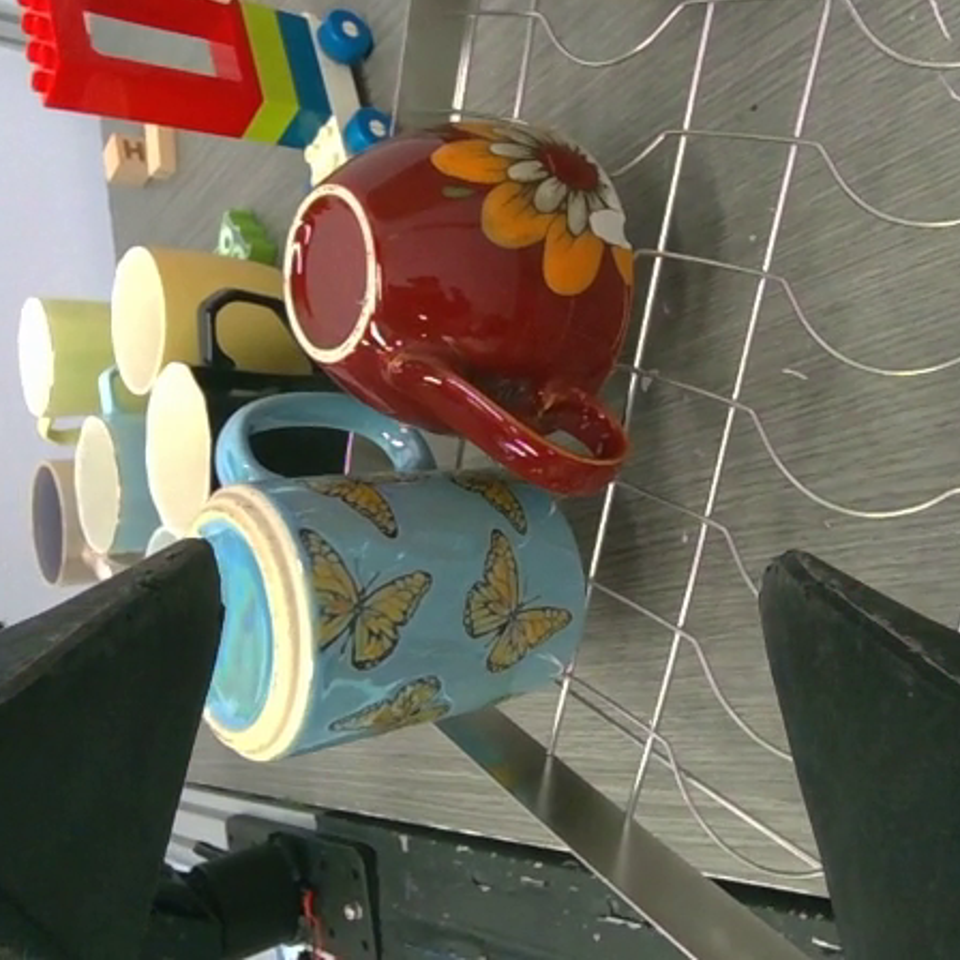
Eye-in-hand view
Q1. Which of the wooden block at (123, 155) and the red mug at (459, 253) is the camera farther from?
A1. The wooden block.

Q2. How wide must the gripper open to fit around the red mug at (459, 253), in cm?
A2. About 11.3 centimeters.

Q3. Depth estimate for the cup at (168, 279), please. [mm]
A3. About 482 millimeters.

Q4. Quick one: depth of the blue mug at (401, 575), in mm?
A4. About 274 millimeters.

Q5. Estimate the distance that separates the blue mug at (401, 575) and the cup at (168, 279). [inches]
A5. About 11.2 inches.

